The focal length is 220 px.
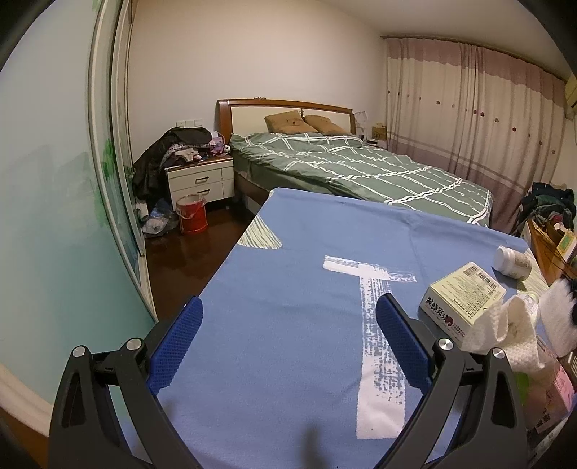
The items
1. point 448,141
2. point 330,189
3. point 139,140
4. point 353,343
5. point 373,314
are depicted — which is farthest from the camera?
point 448,141

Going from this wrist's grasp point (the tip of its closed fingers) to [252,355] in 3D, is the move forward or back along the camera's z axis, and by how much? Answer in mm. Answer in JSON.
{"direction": "forward", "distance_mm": 30}

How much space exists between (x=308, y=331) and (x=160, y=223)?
5.860 feet

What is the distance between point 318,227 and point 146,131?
2.078 metres

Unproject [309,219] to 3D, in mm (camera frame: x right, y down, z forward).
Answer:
(37, -28, 340)

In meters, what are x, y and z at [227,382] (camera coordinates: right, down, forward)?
(-0.044, 0.109, 0.137)

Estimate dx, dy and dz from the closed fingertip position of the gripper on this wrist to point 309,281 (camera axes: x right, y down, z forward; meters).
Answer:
(0.026, 0.012, 0.108)

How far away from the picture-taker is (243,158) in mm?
1726

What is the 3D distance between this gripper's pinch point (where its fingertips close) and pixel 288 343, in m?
0.068

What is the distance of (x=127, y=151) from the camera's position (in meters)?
1.397

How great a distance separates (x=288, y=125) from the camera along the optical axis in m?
2.101

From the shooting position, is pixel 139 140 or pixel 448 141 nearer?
pixel 139 140

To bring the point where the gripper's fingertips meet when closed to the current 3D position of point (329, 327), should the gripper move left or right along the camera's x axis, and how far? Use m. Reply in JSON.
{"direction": "right", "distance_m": 0.040}

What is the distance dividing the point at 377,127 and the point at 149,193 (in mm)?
3322

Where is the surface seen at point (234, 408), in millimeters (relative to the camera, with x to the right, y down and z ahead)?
(-36, 121, 120)

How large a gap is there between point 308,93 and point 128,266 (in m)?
2.615

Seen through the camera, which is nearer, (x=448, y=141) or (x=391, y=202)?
(x=391, y=202)

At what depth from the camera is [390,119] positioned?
2825 mm

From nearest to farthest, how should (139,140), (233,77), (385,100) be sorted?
(139,140)
(233,77)
(385,100)

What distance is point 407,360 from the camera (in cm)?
7.0

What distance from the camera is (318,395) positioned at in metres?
0.132

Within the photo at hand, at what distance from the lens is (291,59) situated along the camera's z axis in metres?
1.950

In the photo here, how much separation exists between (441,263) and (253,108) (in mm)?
2274

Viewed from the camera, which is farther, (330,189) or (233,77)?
(233,77)

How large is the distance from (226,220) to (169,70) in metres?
1.591

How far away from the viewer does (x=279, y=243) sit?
295mm

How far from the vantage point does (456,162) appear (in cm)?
220.4
